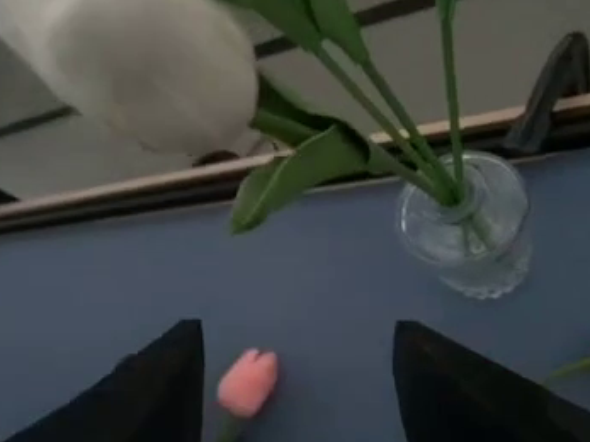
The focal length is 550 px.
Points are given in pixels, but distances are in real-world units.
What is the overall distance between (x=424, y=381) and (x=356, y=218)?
0.332 m

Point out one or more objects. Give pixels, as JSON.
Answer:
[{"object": "white tulip", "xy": [128, 41]}, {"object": "clear glass vase", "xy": [468, 225]}]

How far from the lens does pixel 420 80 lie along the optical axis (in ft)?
4.986

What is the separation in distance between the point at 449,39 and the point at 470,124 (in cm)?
16.6

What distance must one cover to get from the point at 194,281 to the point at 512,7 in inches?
52.58

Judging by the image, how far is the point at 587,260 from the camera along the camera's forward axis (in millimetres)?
336

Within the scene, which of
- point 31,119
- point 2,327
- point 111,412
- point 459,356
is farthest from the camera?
point 31,119

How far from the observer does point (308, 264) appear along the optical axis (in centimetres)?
42.2

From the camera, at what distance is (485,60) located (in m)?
1.450

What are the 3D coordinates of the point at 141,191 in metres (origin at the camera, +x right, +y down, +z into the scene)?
(-0.148, -0.028, 0.524)

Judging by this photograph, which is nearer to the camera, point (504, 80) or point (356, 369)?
point (356, 369)

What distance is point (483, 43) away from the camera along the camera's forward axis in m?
1.475

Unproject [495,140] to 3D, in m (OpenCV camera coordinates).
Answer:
(0.132, -0.053, 0.383)

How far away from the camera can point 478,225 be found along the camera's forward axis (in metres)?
0.282

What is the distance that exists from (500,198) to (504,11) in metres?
1.385

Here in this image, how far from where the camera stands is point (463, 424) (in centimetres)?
7.9

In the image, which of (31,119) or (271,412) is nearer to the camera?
(271,412)

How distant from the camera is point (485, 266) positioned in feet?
0.970
